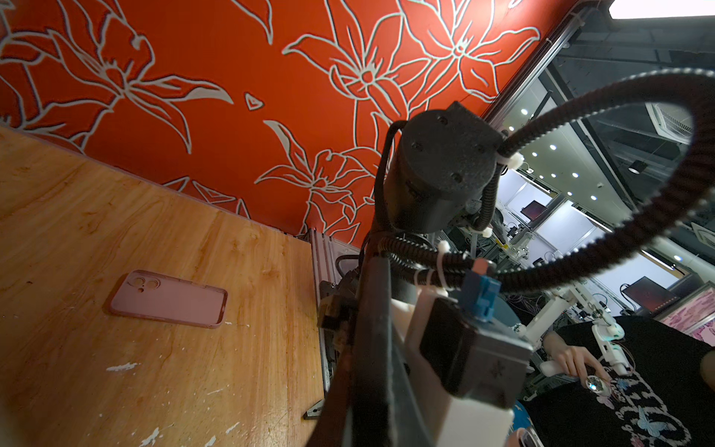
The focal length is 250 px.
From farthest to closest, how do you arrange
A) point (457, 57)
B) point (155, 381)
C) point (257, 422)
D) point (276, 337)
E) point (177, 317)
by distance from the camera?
1. point (457, 57)
2. point (276, 337)
3. point (177, 317)
4. point (257, 422)
5. point (155, 381)

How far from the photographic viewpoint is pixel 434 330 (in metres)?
0.104

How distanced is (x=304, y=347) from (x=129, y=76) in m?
0.636

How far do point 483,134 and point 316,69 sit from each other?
54.8 cm

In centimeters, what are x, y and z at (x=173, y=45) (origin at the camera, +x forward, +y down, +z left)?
(51.4, -32.5, 39.1)

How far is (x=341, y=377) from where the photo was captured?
0.250 feet

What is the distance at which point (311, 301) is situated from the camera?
1.942ft

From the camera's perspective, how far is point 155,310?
384 millimetres

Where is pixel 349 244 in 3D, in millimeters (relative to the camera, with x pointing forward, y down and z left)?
(913, 100, 49)

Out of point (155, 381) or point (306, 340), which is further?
point (306, 340)

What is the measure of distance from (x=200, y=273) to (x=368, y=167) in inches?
19.63

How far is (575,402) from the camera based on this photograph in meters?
0.804

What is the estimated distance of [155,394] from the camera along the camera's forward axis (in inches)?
12.60

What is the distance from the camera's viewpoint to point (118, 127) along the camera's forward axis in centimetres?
56.4

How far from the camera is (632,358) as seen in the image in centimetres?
75.0

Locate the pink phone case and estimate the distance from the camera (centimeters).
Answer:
[166, 298], 40.6 centimeters

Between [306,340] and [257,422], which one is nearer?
[257,422]

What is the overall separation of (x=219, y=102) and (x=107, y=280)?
0.400 metres
